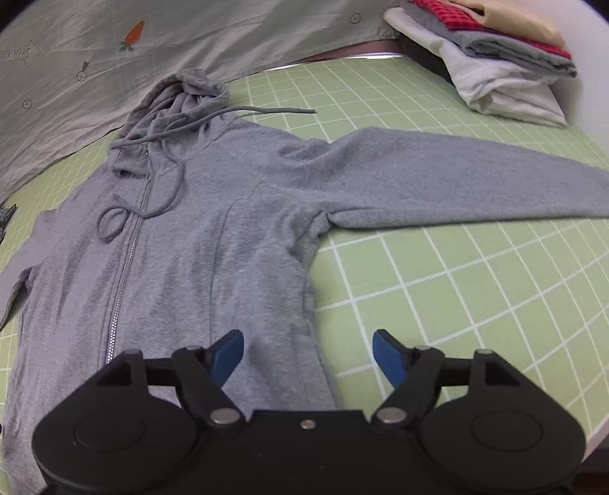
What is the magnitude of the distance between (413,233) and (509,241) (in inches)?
3.64

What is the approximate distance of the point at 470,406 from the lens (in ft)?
0.17

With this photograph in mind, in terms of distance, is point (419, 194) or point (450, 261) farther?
point (419, 194)

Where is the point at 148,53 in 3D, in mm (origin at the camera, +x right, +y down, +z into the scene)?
(-321, -412, 371)

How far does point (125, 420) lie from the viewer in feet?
0.15

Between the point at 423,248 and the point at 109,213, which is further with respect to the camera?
the point at 109,213

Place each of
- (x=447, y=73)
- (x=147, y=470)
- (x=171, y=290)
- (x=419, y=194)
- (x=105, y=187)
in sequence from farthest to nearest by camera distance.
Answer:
(x=447, y=73)
(x=105, y=187)
(x=419, y=194)
(x=171, y=290)
(x=147, y=470)

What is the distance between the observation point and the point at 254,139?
295 millimetres

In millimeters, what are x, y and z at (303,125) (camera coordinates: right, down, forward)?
(-10, -172, 323)

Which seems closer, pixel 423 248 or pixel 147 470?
pixel 147 470

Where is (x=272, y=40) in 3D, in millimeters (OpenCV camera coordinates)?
(-76, -435, 422)

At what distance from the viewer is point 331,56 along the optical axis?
1.546 ft

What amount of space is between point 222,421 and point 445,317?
0.17 metres

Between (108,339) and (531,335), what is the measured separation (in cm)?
32.9

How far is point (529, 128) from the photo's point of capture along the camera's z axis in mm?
306

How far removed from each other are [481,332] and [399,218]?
0.353 feet

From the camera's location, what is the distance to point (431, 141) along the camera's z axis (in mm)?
279

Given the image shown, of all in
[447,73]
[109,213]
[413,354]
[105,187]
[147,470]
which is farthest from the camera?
[447,73]

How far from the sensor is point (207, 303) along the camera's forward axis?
0.19 metres

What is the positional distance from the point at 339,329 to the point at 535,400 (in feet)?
0.46

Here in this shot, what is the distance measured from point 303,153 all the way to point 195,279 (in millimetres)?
156

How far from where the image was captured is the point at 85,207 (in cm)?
29.0

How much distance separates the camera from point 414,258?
0.20 meters
